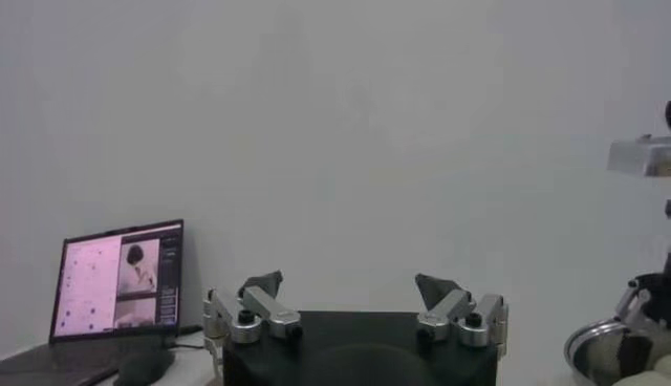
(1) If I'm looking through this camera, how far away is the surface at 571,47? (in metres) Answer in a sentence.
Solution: The surface at 571,47 sits 0.600 m from the camera.
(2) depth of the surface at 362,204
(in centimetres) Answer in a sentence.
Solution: The surface at 362,204 has a depth from the camera of 70.5 cm.
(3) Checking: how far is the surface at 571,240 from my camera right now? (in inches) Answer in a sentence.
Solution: The z-distance from the camera to the surface at 571,240 is 23.1 in.
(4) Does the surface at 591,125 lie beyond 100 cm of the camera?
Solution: Nope
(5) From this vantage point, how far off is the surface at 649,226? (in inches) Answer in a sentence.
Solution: The range from the camera to the surface at 649,226 is 21.9 in.
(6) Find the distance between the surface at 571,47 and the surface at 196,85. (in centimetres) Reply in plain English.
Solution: Straight-line distance, the surface at 571,47 to the surface at 196,85: 79.6 cm.
